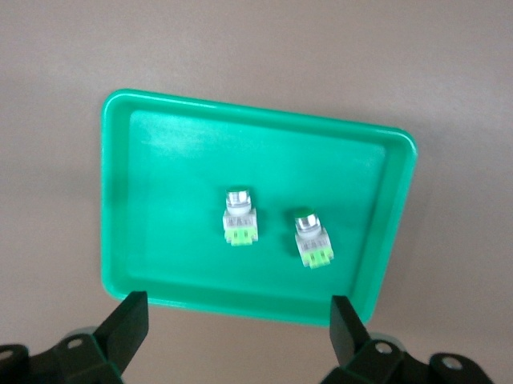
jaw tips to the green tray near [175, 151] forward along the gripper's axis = 19.9 centimeters
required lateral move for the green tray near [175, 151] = left
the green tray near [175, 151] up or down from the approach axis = up
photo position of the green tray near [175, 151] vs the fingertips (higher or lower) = higher
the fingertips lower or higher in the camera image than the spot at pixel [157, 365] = higher
